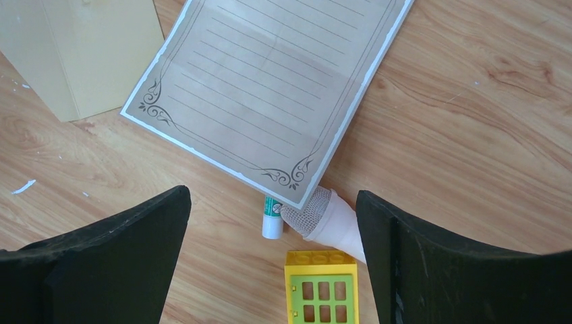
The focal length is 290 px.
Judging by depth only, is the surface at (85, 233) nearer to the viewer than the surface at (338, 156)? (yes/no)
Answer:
Yes.
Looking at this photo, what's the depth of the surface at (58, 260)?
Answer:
Estimated at 6.4 cm.
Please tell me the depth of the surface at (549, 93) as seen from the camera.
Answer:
Approximately 25.1 cm.
